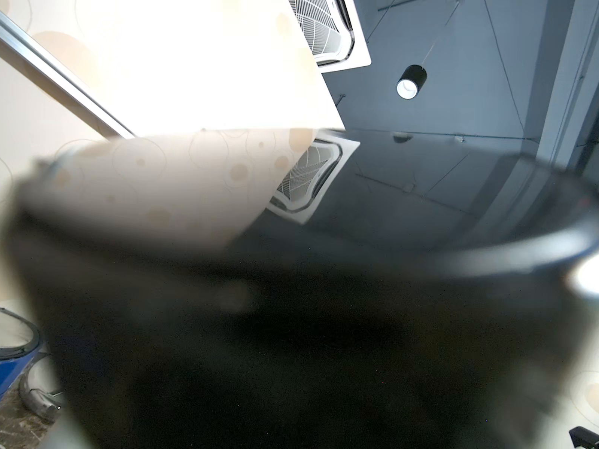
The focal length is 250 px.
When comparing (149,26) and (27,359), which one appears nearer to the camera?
(27,359)

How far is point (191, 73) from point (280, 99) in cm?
25.4

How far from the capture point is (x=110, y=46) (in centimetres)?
44.9

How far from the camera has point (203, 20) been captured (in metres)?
0.541

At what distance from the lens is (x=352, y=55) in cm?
201.1

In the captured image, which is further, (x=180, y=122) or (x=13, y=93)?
(x=180, y=122)

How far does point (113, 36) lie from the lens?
1.468ft

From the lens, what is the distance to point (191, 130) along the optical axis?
0.584m

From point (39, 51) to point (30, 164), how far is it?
173 millimetres

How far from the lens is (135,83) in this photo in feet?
1.599

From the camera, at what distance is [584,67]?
1791 mm

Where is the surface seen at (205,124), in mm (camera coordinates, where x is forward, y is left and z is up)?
(602, 229, 228)

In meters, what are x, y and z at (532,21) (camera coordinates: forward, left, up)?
(1.785, -1.606, 1.318)

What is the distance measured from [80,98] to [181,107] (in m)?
0.180

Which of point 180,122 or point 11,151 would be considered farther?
point 180,122

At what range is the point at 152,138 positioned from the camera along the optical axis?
1.742 ft

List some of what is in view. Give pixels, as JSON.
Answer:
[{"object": "thermos", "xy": [286, 311]}]

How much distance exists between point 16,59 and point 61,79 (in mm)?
61
